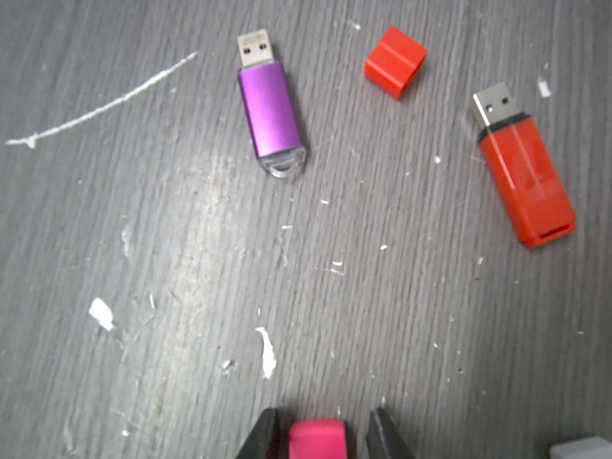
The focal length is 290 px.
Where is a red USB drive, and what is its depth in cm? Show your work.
Location: (519, 163)
Edge pixels: (487, 88), (552, 240)
Apparent size = sqrt((552 - 487)**2 + (240 - 88)**2) = 165 px
True size ~ 5.3 cm
Distance from the camera = focal length * true size / apparent size = 290 * 5.3 / 165 = 9.3 cm
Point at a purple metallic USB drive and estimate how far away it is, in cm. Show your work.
Location: (273, 125)
Edge pixels: (249, 33), (287, 176)
Apparent size = sqrt((287 - 249)**2 + (176 - 33)**2) = 148 px
True size ~ 5.3 cm
Distance from the camera = focal length * true size / apparent size = 290 * 5.3 / 148 = 10.4 cm
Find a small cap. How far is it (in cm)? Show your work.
Location: (398, 58)
Edge pixels: (375, 48), (414, 76)
Apparent size = sqrt((414 - 375)**2 + (76 - 48)**2) = 48 px
True size ~ 1.7 cm
Distance from the camera = focal length * true size / apparent size = 290 * 1.7 / 48 = 10.3 cm
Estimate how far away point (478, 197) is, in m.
0.103
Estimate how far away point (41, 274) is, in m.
0.106
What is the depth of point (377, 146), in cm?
10.7
